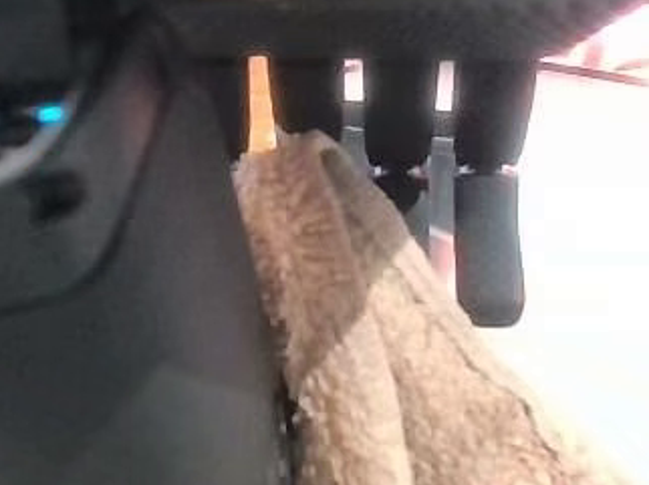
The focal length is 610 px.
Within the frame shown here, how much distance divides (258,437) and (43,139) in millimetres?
43

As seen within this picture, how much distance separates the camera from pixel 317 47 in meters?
0.077

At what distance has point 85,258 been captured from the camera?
0.052 meters

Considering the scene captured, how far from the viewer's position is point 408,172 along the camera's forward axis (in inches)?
5.68

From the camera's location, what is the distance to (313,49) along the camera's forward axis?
3.03 inches

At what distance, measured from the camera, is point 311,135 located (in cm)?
9.8

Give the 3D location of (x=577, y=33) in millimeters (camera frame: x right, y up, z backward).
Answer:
(31, 26, -72)

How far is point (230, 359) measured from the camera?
2.63 inches

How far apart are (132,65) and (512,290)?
89 mm

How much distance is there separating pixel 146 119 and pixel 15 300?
0.018 metres

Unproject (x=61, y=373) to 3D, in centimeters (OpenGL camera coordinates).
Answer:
(-2.3, -1.1, -5.6)

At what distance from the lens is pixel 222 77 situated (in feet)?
0.312

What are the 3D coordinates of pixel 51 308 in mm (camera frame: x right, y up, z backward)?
(-23, -5, -53)

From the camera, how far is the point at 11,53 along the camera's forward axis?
0.050 metres

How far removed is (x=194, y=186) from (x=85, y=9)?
1.8 cm

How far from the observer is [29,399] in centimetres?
5.6
